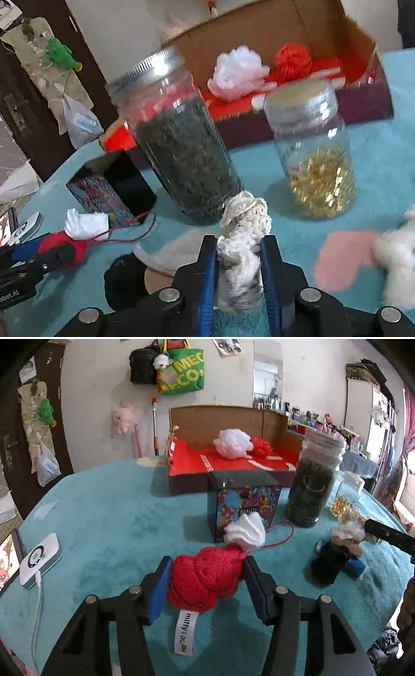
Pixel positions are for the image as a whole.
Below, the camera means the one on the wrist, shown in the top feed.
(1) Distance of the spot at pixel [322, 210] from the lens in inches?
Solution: 6.0 inches
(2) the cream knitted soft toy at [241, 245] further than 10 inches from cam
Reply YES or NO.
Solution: NO
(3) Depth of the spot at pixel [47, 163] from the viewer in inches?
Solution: 50.7 inches
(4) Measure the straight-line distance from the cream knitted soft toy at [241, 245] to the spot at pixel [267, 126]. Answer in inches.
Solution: 6.3 inches
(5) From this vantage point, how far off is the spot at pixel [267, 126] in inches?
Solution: 9.9 inches
